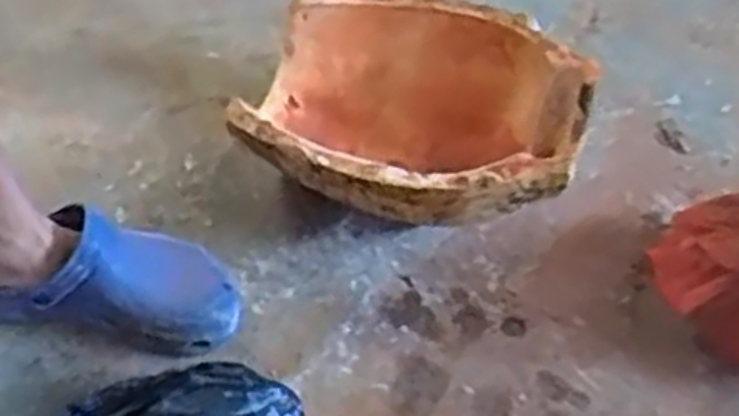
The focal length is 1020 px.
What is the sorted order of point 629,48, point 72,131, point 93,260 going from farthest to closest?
point 629,48 → point 72,131 → point 93,260

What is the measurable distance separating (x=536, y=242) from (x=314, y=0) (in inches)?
13.76

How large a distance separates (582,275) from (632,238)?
0.198 ft

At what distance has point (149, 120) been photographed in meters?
1.142

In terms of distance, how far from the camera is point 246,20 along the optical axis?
1.272 m

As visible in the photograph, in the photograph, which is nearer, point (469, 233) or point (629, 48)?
point (469, 233)

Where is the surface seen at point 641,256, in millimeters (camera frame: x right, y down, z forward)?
(261, 47, 1002)

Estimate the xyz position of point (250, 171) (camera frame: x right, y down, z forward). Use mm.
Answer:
(-130, -40, 1113)

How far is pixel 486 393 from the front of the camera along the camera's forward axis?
931 millimetres

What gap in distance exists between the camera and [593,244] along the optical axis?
1.042m

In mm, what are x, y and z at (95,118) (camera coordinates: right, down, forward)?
(-311, -101, 1143)

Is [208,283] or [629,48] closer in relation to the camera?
[208,283]

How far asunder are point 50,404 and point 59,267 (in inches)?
4.79

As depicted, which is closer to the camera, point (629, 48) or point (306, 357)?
point (306, 357)

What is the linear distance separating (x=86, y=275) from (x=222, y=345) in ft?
0.453

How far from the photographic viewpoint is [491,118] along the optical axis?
1081mm

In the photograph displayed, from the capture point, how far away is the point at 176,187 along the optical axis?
1077mm

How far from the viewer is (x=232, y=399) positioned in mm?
847

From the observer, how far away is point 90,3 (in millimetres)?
1221

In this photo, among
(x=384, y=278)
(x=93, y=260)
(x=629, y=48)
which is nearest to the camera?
(x=93, y=260)

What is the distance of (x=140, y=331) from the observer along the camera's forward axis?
3.077 ft

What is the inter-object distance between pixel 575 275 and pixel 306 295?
0.270 metres

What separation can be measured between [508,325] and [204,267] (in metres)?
0.296
